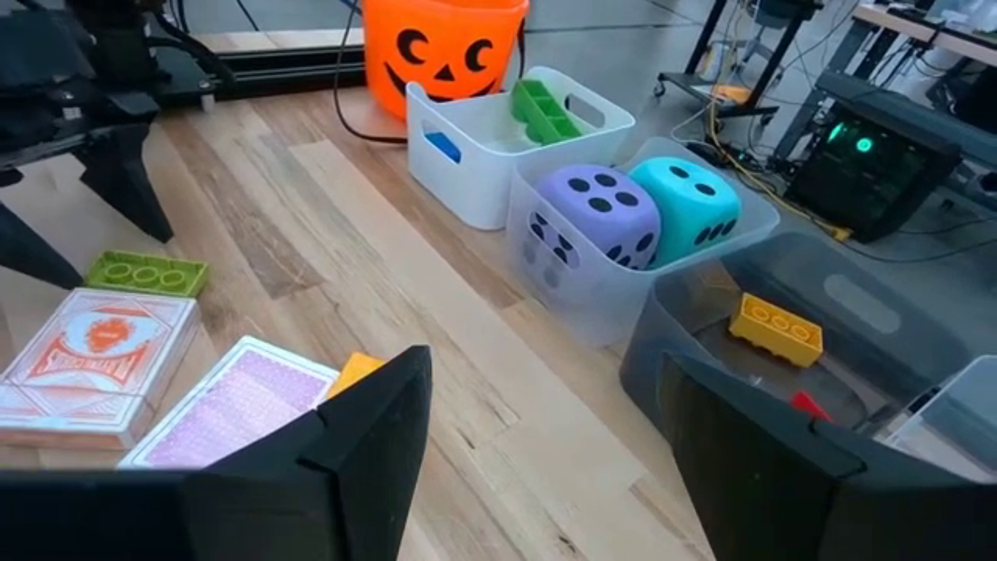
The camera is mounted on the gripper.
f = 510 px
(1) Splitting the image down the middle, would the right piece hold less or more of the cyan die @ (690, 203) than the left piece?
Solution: more
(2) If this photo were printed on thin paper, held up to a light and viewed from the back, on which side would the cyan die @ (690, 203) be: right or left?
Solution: left
